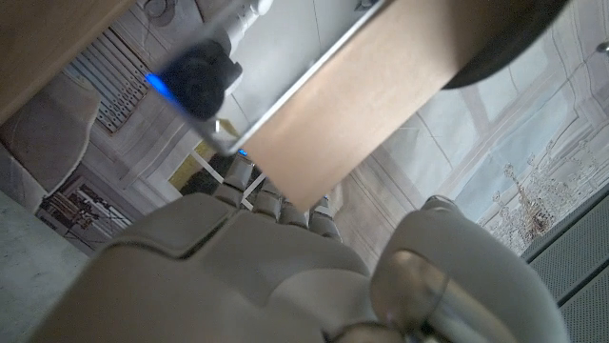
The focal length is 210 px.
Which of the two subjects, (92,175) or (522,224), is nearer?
(92,175)

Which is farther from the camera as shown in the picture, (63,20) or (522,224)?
(522,224)

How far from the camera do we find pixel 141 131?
402mm

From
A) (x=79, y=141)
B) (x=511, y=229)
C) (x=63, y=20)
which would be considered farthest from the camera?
(x=511, y=229)

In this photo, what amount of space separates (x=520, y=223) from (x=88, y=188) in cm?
88.1

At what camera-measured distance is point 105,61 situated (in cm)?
37.5

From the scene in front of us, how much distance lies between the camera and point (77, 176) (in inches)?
15.49

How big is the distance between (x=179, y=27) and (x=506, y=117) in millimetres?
636

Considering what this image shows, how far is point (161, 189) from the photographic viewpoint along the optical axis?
1.391 ft

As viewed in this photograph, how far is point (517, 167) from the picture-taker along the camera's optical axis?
435 mm

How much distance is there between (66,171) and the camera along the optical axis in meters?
0.387

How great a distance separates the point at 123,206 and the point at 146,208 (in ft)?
0.127

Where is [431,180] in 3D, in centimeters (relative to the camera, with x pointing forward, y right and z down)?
(39.8, 23.2, 0.3)

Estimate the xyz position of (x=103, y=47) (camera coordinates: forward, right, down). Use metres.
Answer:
(0.369, -0.358, -0.212)

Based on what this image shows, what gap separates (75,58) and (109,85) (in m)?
0.060

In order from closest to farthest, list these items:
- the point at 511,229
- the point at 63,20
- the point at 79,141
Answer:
the point at 63,20 → the point at 79,141 → the point at 511,229

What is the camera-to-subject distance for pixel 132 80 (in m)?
0.384

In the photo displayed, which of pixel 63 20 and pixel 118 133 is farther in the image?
pixel 118 133

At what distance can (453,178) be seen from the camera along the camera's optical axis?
1.338ft

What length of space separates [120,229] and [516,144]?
0.805 metres

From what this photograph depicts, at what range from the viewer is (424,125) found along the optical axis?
375 mm

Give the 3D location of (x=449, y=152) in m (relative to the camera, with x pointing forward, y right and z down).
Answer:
(0.395, 0.264, -0.045)

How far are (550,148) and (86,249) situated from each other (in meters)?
0.963
